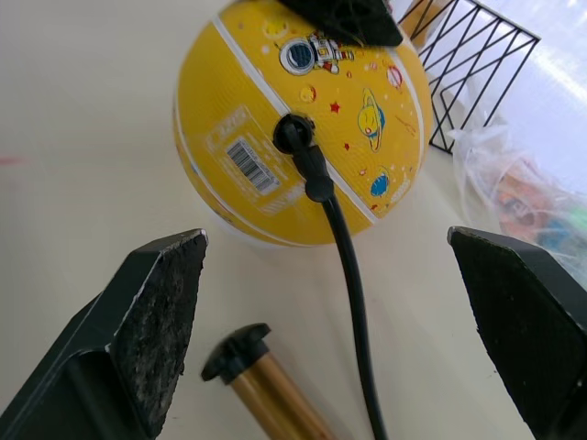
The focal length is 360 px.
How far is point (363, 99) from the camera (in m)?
0.184
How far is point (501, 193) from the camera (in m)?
0.455
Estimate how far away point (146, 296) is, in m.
0.066
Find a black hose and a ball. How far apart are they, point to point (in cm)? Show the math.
Black hose: at (331, 206), depth ~ 18.1 cm
Ball: at (260, 64), depth ~ 17.5 cm
Offset in the image plane ~ 7.8 cm
Depth offset = 18.1 - 17.5 = 0.6 cm
Total distance = sqrt(offset in the image plane**2 + depth offset**2) = sqrt(7.8**2 + 0.6**2) = 7.8 cm
